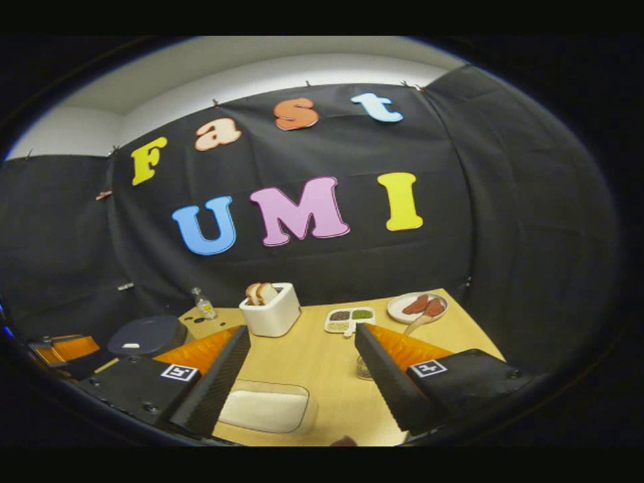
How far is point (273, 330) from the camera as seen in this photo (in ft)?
1.737

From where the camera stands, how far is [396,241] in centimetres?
76.9

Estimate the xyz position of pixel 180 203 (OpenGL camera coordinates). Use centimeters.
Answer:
(-65.4, 22.3, -76.7)

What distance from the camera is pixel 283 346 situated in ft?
1.673

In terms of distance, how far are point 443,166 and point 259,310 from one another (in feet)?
3.111

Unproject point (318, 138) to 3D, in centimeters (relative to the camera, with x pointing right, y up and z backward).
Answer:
(-0.1, 45.8, -69.2)

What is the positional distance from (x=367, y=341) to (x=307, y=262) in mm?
700

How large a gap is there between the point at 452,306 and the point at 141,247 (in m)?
1.404

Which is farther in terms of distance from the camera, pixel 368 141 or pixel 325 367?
pixel 368 141

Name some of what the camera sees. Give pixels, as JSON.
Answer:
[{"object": "rice tray", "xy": [263, 408]}, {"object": "rice cooker", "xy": [147, 336]}, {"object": "wooden spoon", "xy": [416, 322]}]

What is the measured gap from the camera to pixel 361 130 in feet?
2.217

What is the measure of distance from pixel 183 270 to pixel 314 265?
664 mm

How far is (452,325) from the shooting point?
446 mm

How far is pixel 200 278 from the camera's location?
85.3cm

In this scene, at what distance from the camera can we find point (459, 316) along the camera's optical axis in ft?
1.515

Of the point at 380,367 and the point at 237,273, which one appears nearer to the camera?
the point at 380,367

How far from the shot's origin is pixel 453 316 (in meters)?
0.479
